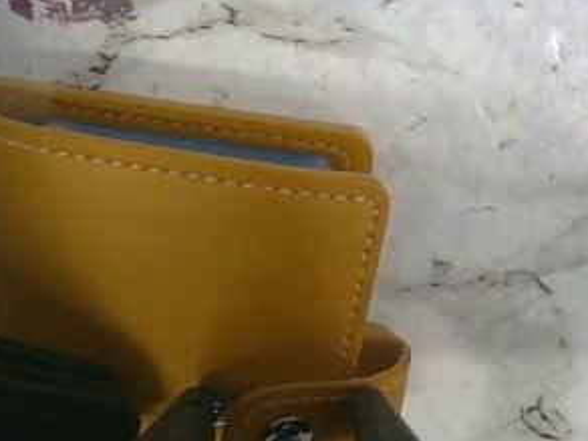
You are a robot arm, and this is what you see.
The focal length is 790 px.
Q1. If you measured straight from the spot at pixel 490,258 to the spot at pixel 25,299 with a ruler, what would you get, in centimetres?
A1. 8.9 centimetres

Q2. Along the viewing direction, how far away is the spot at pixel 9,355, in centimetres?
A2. 13.3 centimetres

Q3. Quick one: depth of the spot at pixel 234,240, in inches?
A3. 5.3 inches

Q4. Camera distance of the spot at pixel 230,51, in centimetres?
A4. 14.2 centimetres

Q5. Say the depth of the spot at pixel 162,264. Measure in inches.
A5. 5.4 inches

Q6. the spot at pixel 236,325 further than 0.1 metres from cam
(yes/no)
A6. yes

